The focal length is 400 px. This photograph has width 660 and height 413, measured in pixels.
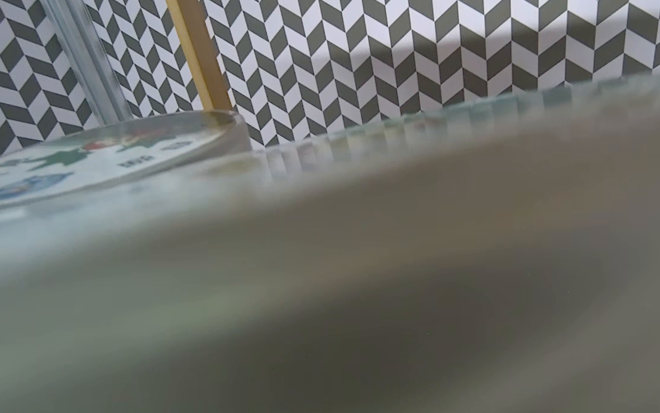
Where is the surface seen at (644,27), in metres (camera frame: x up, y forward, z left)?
(0.146, 0.304, -0.274)

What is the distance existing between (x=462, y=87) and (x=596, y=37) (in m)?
0.13

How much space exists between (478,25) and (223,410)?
0.38 metres

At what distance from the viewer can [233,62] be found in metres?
0.52

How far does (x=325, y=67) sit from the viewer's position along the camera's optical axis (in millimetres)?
464

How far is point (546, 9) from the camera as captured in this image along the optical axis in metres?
0.33

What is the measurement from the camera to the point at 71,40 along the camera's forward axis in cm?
58.7

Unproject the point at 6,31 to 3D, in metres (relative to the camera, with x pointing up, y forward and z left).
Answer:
(0.199, 0.545, 0.384)

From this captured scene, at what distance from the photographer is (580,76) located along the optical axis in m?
0.34

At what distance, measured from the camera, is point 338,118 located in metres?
0.49

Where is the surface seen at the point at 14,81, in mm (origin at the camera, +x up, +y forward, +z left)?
(146, 557, 382)

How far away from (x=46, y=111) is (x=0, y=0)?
0.13 metres

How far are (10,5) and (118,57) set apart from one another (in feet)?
0.38

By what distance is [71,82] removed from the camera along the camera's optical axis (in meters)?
0.61

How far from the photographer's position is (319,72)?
1.543 feet

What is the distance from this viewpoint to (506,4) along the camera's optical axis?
0.34m
